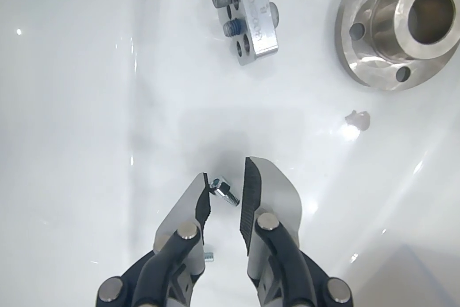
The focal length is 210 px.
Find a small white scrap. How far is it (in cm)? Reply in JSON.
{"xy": [359, 119], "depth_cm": 12.1}
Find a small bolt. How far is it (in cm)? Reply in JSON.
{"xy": [225, 194], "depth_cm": 14.5}
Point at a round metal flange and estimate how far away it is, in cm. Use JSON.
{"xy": [401, 18], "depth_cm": 8.4}
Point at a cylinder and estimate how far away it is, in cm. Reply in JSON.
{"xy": [249, 6], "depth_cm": 7.7}
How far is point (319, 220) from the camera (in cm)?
15.8
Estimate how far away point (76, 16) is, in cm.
10.8
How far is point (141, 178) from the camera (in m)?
0.153
